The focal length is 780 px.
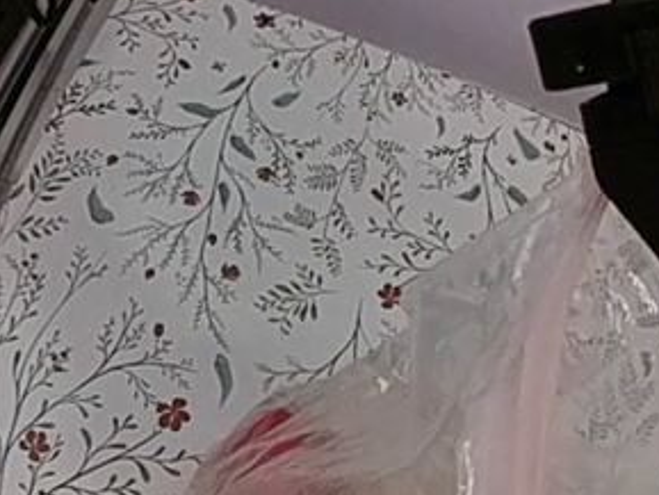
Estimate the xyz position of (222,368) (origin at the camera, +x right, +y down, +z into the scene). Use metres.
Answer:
(-0.061, 0.068, 0.433)

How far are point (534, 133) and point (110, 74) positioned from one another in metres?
0.346

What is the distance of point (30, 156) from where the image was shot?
466mm

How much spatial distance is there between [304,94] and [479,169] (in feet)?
0.478

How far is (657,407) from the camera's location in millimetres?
524

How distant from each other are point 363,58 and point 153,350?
308 mm

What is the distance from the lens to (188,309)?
17.56 inches

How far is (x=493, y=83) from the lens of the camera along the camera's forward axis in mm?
694

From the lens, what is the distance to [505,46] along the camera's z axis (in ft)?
2.174

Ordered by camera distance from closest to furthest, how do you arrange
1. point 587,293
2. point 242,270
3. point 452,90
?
point 242,270 < point 587,293 < point 452,90

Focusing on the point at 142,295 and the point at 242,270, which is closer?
the point at 142,295

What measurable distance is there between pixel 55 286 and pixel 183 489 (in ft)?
0.447

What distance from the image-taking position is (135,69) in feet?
1.738

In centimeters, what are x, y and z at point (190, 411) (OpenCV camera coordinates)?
(-7.7, 8.8, 41.3)

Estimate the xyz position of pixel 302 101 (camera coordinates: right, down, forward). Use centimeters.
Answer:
(-2.1, -10.7, 56.6)

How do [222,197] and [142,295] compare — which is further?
[222,197]

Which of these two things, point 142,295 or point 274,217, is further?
point 274,217

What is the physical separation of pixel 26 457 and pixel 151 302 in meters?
0.116

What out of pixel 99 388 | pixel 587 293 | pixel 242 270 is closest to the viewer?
pixel 99 388

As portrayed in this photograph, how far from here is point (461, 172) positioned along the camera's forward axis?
0.581m

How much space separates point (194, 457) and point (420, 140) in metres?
0.302

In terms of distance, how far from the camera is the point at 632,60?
0.394ft

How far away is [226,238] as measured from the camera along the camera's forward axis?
0.481 metres
